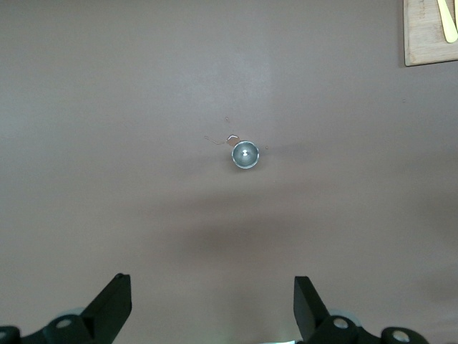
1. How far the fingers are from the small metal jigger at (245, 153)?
The small metal jigger at (245, 153) is 44.9 cm away.
